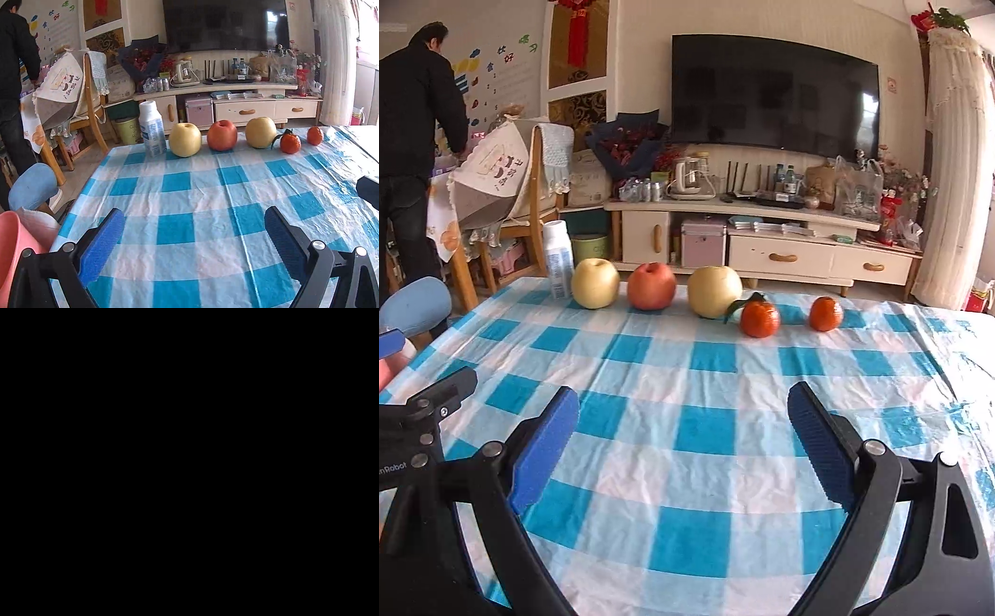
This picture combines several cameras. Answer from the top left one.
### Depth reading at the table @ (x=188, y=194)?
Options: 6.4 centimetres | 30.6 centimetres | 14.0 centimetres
30.6 centimetres

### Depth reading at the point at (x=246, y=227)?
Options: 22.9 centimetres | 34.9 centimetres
22.9 centimetres

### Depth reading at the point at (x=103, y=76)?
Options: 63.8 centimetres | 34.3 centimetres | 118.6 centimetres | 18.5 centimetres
118.6 centimetres

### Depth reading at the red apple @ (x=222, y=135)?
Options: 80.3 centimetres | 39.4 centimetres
39.4 centimetres

